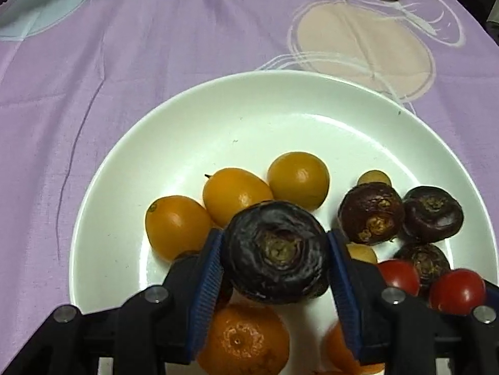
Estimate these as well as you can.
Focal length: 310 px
<question>Width of the dark wrinkled fruit @ column 274, row 256 greater than 1.1 in?</question>
<answer>yep</answer>
<question>Distance of the dark wrinkled fruit @ column 274, row 256 from the lens, in inches?</question>
<answer>4.2 in</answer>
<question>What's the 3D distance the white plate @ column 243, row 120 to the dark wrinkled fruit @ column 274, row 256, in inches?</question>
<answer>4.9 in</answer>
